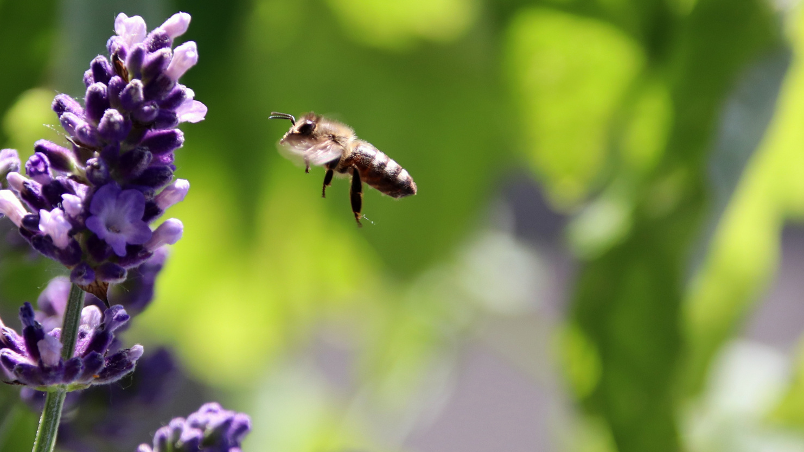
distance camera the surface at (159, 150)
Looks like 11.3 centimetres.
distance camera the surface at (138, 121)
Looks like 11.3 centimetres.
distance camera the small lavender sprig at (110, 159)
Looks like 11.2 centimetres.
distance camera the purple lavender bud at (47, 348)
Looks like 11.3 centimetres.
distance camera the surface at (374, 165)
Looks like 16.4 centimetres.
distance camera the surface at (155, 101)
Looks like 11.3 centimetres.
